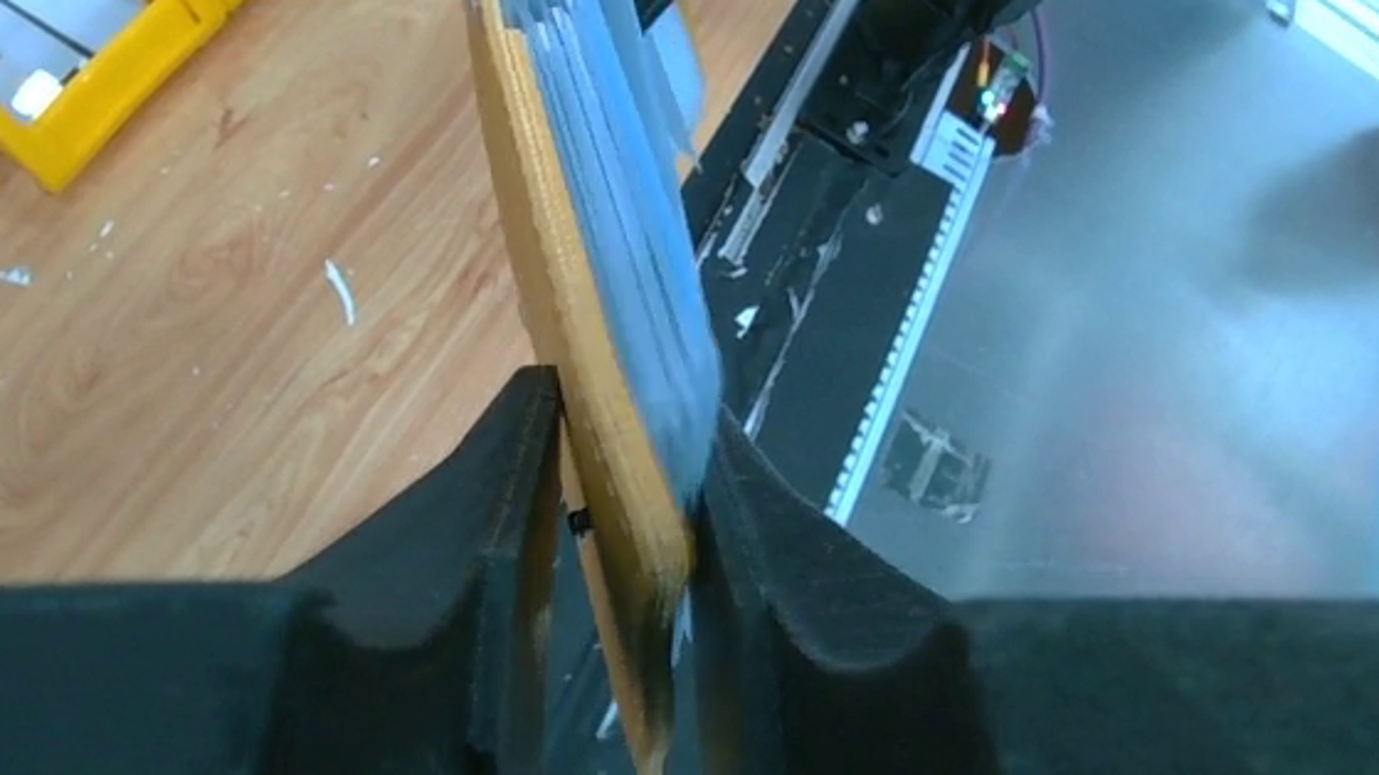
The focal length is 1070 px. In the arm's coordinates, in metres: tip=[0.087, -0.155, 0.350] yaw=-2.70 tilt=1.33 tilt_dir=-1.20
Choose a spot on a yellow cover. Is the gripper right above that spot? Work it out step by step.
Yellow cover: pixel (635, 563)
Spot straight below the gripper: (630, 412)
Error right in the picture ≈ -0.006 m
Error up in the picture ≈ -0.026 m
Picture right, in the arm's axes = (cos(yaw), sin(yaw)) = (cos(-2.70), sin(-2.70)) = (-0.904, -0.427)
Picture up, in the arm's axes = (-sin(yaw), cos(yaw)) = (0.427, -0.904)
Move = error right × picture right + error up × picture up = -0.006 × (-0.904, -0.427) + (-0.026) × (0.427, -0.904) = (-0.006, 0.026) m
Target = tip + move = (0.087, -0.155) + (-0.006, 0.026) = (0.081, -0.129) m
Distance to move = √((-0.006)² + 0.026²) = 0.027 m
Lined up (within 0.02 m)? 0.027 ≥ 0.02, so no
